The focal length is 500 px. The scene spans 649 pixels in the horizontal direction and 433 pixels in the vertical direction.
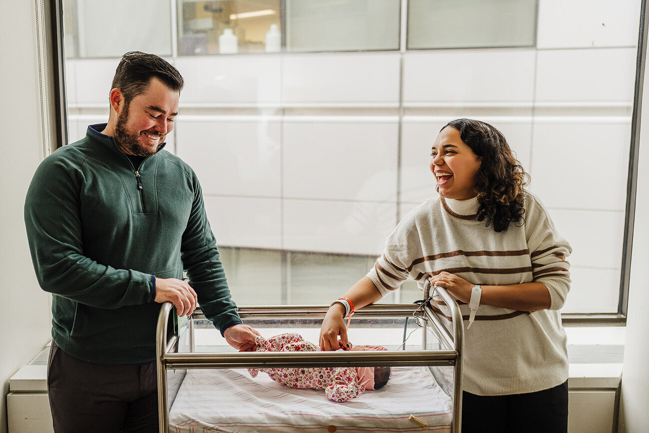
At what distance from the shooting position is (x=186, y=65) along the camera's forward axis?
239 cm

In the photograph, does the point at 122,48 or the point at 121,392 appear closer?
the point at 121,392

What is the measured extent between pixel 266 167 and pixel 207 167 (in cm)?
29

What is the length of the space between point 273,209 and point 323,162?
0.34 meters

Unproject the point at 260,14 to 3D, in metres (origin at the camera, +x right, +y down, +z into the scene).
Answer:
(-0.30, -0.94, 2.33)

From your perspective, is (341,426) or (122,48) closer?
(341,426)

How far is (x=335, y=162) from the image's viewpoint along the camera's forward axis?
2416 millimetres

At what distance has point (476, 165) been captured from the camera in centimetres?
150

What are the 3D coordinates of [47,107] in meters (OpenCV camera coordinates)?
(-1.21, -0.48, 2.18)

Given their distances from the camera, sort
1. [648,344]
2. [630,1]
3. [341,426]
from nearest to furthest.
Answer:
[341,426], [648,344], [630,1]

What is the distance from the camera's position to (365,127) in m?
2.38

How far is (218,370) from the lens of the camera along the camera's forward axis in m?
1.33

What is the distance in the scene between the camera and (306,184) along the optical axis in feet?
8.02

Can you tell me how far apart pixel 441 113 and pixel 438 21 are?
0.42 m

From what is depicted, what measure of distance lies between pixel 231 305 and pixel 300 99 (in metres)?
1.17

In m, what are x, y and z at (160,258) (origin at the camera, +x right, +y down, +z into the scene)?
(-0.47, 0.12, 1.42)

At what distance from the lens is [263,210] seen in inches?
97.7

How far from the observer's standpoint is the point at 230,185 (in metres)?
2.46

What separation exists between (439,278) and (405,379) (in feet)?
0.99

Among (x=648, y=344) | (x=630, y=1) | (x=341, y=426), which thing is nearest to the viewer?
(x=341, y=426)

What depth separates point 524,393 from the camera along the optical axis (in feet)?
4.74

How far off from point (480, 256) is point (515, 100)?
1.17 meters

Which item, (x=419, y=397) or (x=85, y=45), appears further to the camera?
(x=85, y=45)
